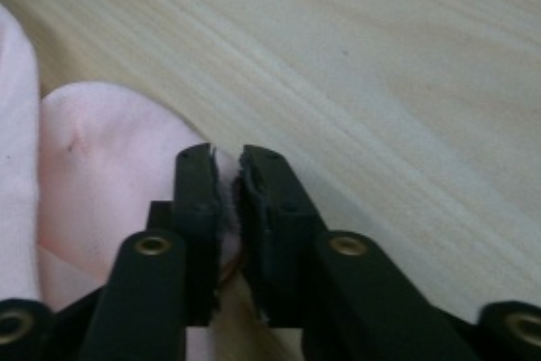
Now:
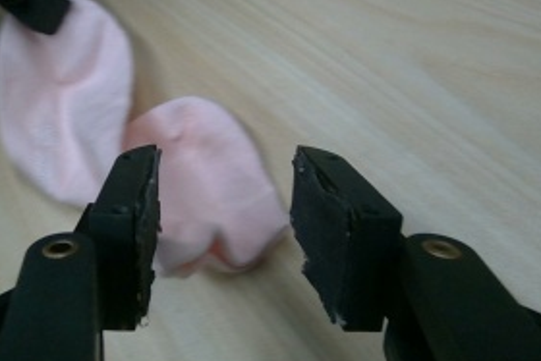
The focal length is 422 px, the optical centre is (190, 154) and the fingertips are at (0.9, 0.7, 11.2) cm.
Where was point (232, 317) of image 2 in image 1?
out of view
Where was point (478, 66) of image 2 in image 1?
[458, 90]
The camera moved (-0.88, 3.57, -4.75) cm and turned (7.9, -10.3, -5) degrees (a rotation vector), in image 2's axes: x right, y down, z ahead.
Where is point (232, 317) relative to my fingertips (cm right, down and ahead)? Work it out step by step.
In image 1: out of view, so can't triangulate
Depth ≈ 13.6 cm
Right of the camera = (x − centre x) × depth ÷ focal length = (232 − 190) × 13.6 ÷ 422 = 1.4 cm
Down from the camera = (y − centre y) × depth ÷ focal length = (317 − 154) × 13.6 ÷ 422 = 5.3 cm
Offset = (right, down, depth) − fingertips = (1.4, 5.3, 13.6) − (0.9, 0.7, 11.2) = (0.5, 4.6, 2.4) cm
Between the fingers? no
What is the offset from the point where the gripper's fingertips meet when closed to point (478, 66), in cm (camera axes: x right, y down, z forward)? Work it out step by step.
In image 1: (458, 90)
Lens distortion: small
Without the rotation = (458, 90) rotated by (-7.9, 10.3, 5) degrees = (579, 174)
Disparity in y = 174 − 66 = 108 px
Pixels from centre = 174 − 154 = 20 px
Depth = (focal length × move down − pixels from centre × move ahead) ÷ disparity = (422 × 3.57 − 20 × (-4.75)) ÷ 108 = (1506.54 − (-95)) ÷ 108 = 1601.54 ÷ 108 = 14.8 cm
Right of the camera = (x − centre x) × depth ÷ focal length = (478 − 190) × 14.8 ÷ 422 = 10.1 cm
Down from the camera = (y − centre y) × depth ÷ focal length = (66 − 154) × 14.8 ÷ 422 = -3.1 cm
Offset = (right, down, depth) − fingertips = (10.1, -3.1, 14.8) − (0.9, 0.7, 11.2) = (9.2, -3.8, 3.6) cm
Between the fingers? no
